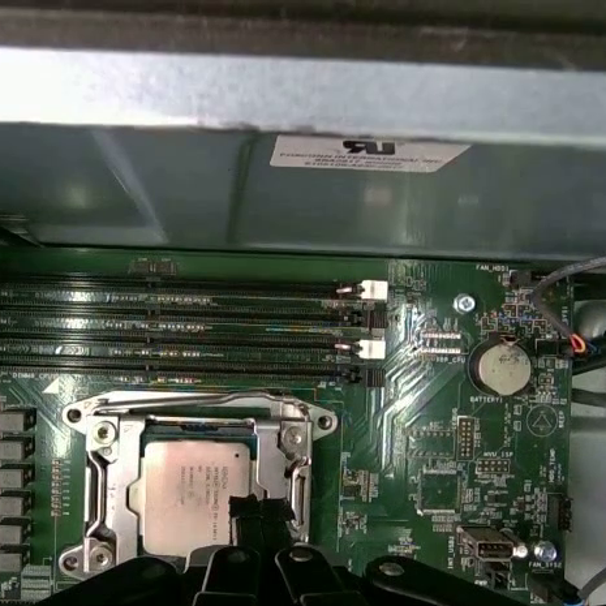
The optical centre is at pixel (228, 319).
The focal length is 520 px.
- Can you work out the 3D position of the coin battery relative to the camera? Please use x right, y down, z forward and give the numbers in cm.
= (10.2, 1.9, 19.1)
